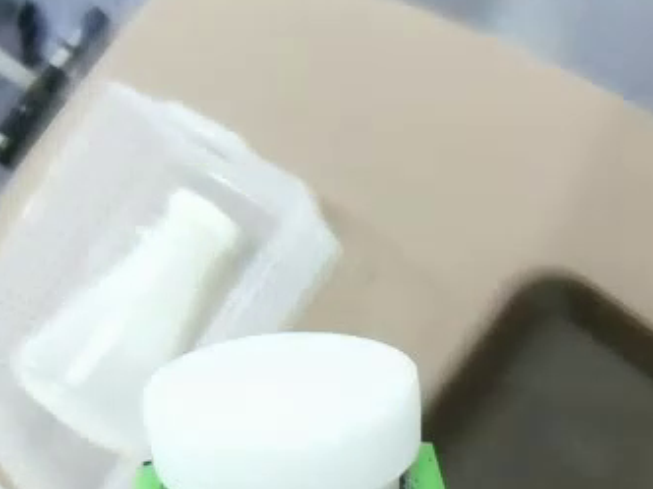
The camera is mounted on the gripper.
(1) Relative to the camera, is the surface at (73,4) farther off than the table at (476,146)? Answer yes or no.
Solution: yes
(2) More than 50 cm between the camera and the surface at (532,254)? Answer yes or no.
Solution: no
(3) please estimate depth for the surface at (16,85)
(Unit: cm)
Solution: It's about 228.8 cm away.
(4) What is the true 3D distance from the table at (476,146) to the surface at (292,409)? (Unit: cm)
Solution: approx 36.2 cm
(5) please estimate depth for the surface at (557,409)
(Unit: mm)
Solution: 369 mm.
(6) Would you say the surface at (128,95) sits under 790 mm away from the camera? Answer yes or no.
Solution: yes
